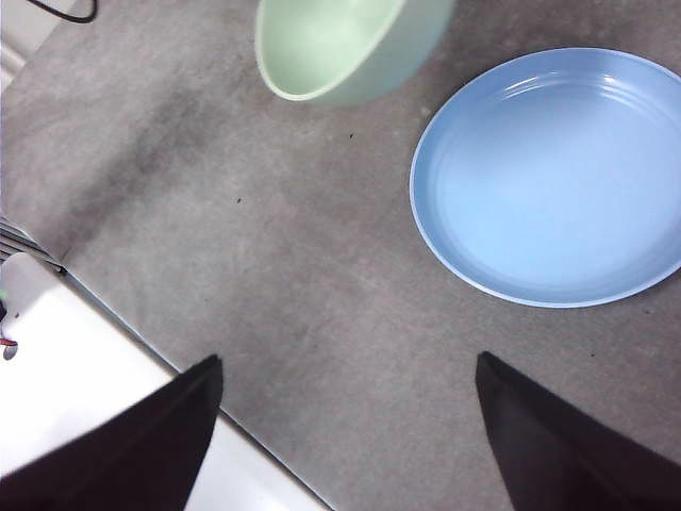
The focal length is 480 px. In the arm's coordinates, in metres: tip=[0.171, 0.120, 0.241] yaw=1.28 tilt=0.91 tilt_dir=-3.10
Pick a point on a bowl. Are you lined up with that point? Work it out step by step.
Bowl: at (342, 42)
Spot straight below the gripper: (482, 446)
Offset right in the image ≈ -0.057 m
Offset up in the image ≈ 0.282 m
Image right, in the arm's axes = (cos(yaw), sin(yaw)) = (cos(1.28), sin(1.28)) = (0.287, 0.958)
Image up, in the arm's axes = (-sin(yaw), cos(yaw)) = (-0.958, 0.287)
Move = offset right × image right + offset up × image up = -0.057 × (0.287, 0.958) + 0.282 × (-0.958, 0.287) = (-0.287, 0.026) m
Goal = tip + move = (0.171, 0.120) + (-0.287, 0.026) = (-0.116, 0.146) m
Distance to move = √((-0.287)² + 0.026²) = 0.288 m
Lined up (within 0.02 m)? 0.288 ≥ 0.02, so no
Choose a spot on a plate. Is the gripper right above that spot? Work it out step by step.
Plate: at (553, 176)
Spot straight below the gripper: (482, 446)
Offset right in the image ≈ 0.074 m
Offset up in the image ≈ 0.182 m
Image right, in the arm's axes = (cos(yaw), sin(yaw)) = (cos(1.28), sin(1.28)) = (0.287, 0.958)
Image up, in the arm's axes = (-sin(yaw), cos(yaw)) = (-0.958, 0.287)
Move = offset right × image right + offset up × image up = 0.074 × (0.287, 0.958) + 0.182 × (-0.958, 0.287) = (-0.153, 0.123) m
Goal = tip + move = (0.171, 0.120) + (-0.153, 0.123) = (0.018, 0.243) m
Distance to move = √((-0.153)² + 0.123²) = 0.196 m
Lined up (within 0.02 m)? 0.196 ≥ 0.02, so no
